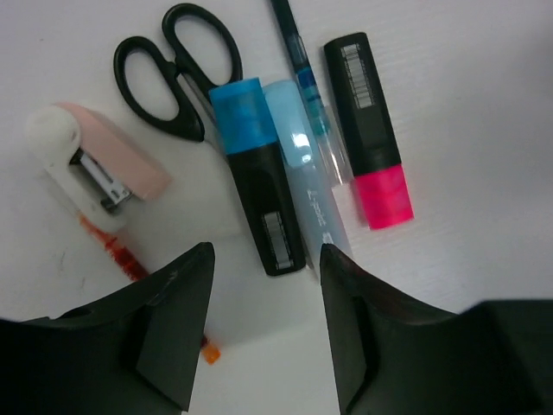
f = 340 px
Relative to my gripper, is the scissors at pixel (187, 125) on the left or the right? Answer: For the scissors at pixel (187, 125), it's left.
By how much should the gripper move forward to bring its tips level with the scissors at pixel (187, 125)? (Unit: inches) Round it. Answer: Approx. 3 inches.
